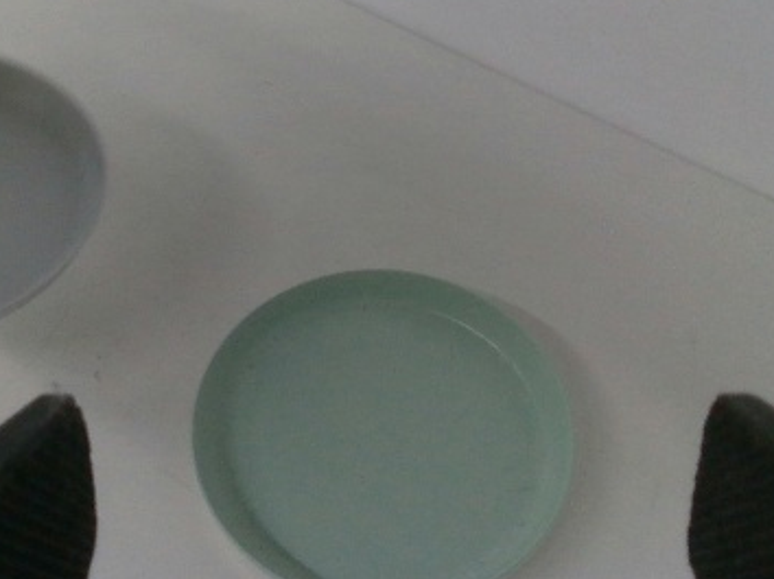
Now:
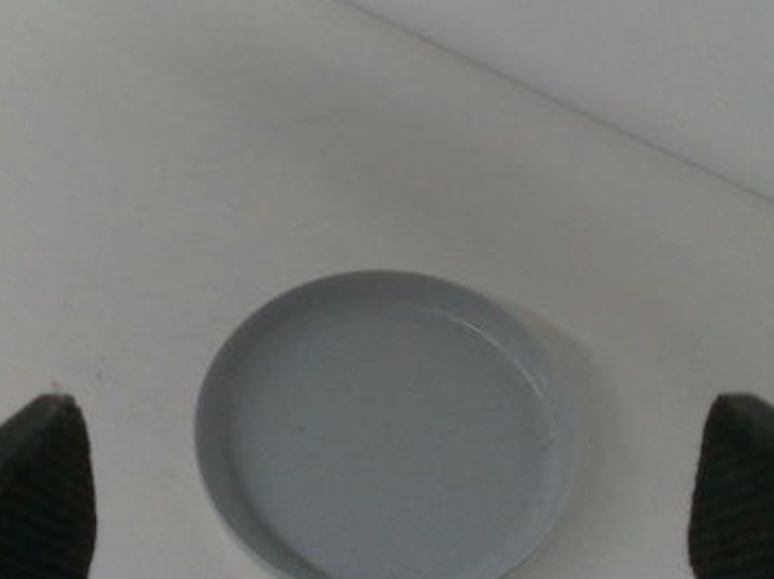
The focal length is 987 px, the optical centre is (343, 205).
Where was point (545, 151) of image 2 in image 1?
[541, 151]
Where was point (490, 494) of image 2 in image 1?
[485, 493]
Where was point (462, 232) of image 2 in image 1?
[458, 232]
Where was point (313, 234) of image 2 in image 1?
[310, 234]
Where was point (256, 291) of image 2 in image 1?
[254, 291]
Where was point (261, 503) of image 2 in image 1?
[258, 502]
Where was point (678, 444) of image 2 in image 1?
[672, 443]
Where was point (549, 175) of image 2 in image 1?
[545, 175]
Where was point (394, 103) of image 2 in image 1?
[391, 103]
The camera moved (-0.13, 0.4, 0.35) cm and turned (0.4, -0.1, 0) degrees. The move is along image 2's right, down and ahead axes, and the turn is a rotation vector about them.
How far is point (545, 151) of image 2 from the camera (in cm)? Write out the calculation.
Match in image 1: (541, 151)
Lens distortion: small
Corrected for the turn = (541, 151) rotated by (-0.4, 0.1, 0) degrees = (543, 158)
Shift in y = 158 - 151 = 7 px, too small to triangulate
Depth: about 65.0 cm
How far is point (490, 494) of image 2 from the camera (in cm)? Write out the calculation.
Match in image 1: (485, 493)
Lens distortion: small
Corrected for the turn = (485, 493) rotated by (-0.4, 0.1, 0) degrees = (487, 501)
Shift in y = 501 - 494 = 7 px, too small to triangulate
Depth: about 48.0 cm
